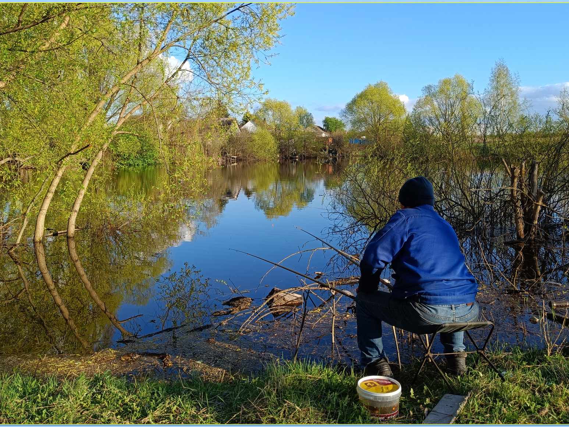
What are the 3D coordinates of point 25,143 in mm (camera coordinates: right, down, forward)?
(-4589, -1249, 8383)

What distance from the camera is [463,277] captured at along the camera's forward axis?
3.60 meters

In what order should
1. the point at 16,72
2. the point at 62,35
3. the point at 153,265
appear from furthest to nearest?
the point at 153,265
the point at 62,35
the point at 16,72

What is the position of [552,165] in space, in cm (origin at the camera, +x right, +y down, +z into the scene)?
(547, -98, 952)

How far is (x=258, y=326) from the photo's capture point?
6.02 m

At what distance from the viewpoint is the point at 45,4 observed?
5.99 meters

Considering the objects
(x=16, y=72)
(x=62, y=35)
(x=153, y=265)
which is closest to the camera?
(x=16, y=72)

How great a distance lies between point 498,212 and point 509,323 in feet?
20.0

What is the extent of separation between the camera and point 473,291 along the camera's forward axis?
144 inches

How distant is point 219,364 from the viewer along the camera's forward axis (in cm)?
484

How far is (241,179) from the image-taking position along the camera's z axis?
1239 inches

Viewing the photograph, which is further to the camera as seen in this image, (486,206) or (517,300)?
(486,206)

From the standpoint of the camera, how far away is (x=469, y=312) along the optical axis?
3.65m

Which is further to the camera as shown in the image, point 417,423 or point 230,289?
point 230,289

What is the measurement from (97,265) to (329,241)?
219 inches

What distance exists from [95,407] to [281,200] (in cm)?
1714

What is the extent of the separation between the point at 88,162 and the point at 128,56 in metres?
2.98

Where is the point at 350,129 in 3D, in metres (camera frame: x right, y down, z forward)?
(7.59, -9.71, 54.25)

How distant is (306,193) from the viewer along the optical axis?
22.5m

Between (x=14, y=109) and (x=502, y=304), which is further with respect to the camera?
(x=14, y=109)

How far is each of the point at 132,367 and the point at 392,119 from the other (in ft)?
150

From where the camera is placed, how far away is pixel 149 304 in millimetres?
7483

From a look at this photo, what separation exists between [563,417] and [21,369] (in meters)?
4.79
